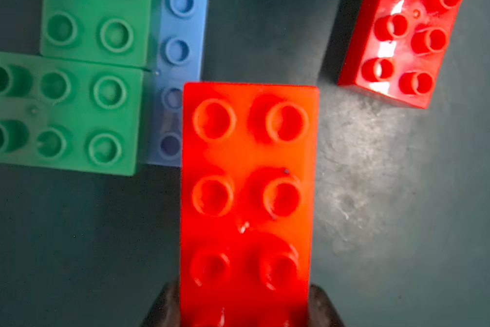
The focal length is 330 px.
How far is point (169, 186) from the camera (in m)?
0.139
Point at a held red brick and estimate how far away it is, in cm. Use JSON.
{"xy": [248, 201], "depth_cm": 7.6}
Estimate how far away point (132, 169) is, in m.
0.099
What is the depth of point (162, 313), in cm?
7.2
